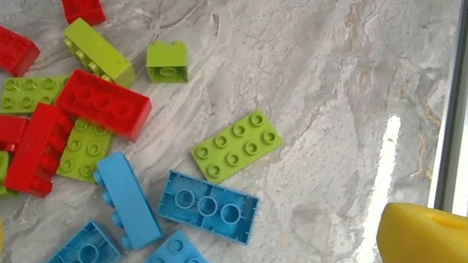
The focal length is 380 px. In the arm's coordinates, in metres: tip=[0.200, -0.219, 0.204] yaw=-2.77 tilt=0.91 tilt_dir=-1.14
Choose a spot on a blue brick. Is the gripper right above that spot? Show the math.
Blue brick: at (209, 207)
Where the gripper would land: (210, 253)
Offset right in the image ~ 0.001 m
Offset up in the image ~ 0.028 m
Image right, in the arm's axes = (cos(yaw), sin(yaw)) = (cos(-2.77), sin(-2.77)) = (-0.932, -0.363)
Image up, in the arm's axes = (-sin(yaw), cos(yaw)) = (0.363, -0.932)
Move = offset right * image right + offset up * image up = 0.001 * (-0.932, -0.363) + 0.028 * (0.363, -0.932) = (0.009, -0.026) m
New position = tip + move = (0.200, -0.219) + (0.009, -0.026) = (0.209, -0.245) m
Distance to move = sqrt(0.009**2 + (-0.026)**2) = 0.028 m
Lined up (within 0.02 m)? 0.028 >= 0.02, so no
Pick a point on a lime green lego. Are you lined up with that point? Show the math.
Lime green lego: at (250, 139)
Where the gripper would land: (210, 253)
Offset right in the image ~ 0.033 m
Offset up in the image ~ 0.078 m
Image right, in the arm's axes = (cos(yaw), sin(yaw)) = (cos(-2.77), sin(-2.77)) = (-0.932, -0.363)
Image up, in the arm's axes = (-sin(yaw), cos(yaw)) = (0.363, -0.932)
Move = offset right * image right + offset up * image up = 0.033 * (-0.932, -0.363) + 0.078 * (0.363, -0.932) = (-0.002, -0.085) m
New position = tip + move = (0.200, -0.219) + (-0.002, -0.085) = (0.198, -0.304) m
Distance to move = sqrt((-0.002)**2 + (-0.085)**2) = 0.085 m
Lined up (within 0.02 m)? 0.085 >= 0.02, so no
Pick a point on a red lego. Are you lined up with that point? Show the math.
Red lego: at (11, 52)
Where the gripper would land: (210, 253)
Offset right in the image ~ -0.161 m
Offset up in the image ~ 0.152 m
Image right, in the arm's axes = (cos(yaw), sin(yaw)) = (cos(-2.77), sin(-2.77)) = (-0.932, -0.363)
Image up, in the arm's axes = (-sin(yaw), cos(yaw)) = (0.363, -0.932)
Move = offset right * image right + offset up * image up = -0.161 * (-0.932, -0.363) + 0.152 * (0.363, -0.932) = (0.205, -0.083) m
New position = tip + move = (0.200, -0.219) + (0.205, -0.083) = (0.405, -0.302) m
Distance to move = sqrt(0.205**2 + (-0.083)**2) = 0.221 m
Lined up (within 0.02 m)? 0.221 >= 0.02, so no
